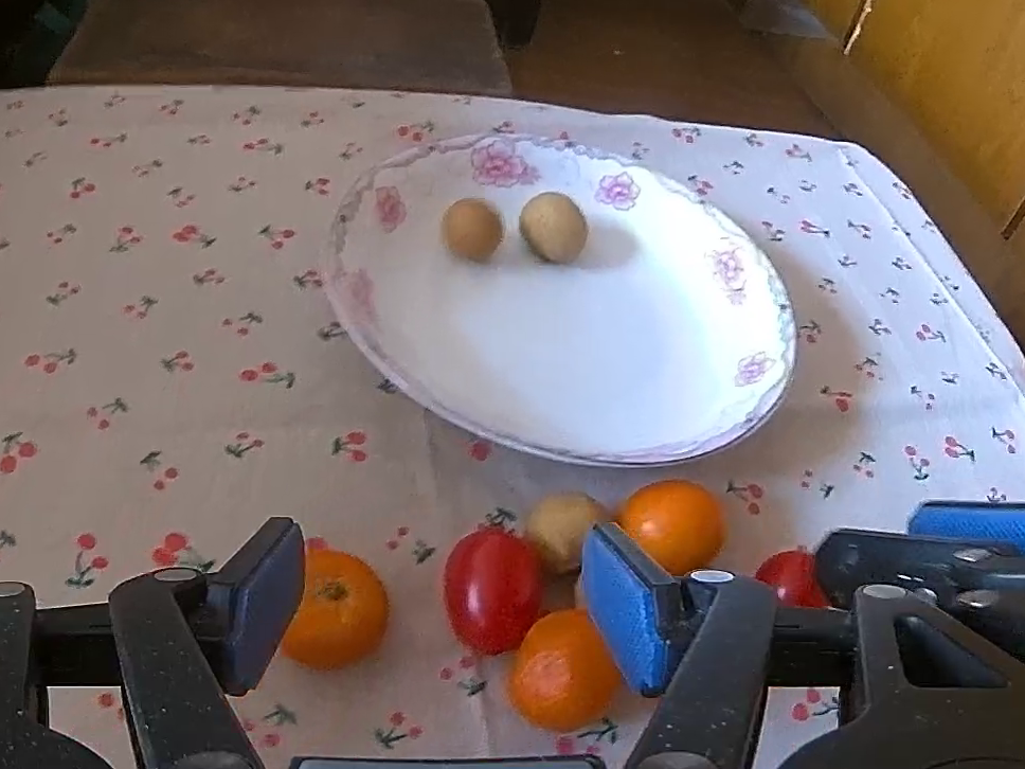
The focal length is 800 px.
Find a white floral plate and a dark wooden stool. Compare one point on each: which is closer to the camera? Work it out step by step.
White floral plate: pixel (653, 350), depth ≈ 31.6 cm
Dark wooden stool: pixel (160, 29), depth ≈ 45.2 cm
Comparison: 31.6 < 45.2
Answer: white floral plate
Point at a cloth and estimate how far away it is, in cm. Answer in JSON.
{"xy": [77, 359], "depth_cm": 26.9}
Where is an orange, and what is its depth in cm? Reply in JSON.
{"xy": [336, 627], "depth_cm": 20.2}
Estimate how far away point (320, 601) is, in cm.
20.4
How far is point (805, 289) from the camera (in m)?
0.369
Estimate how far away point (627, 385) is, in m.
0.300
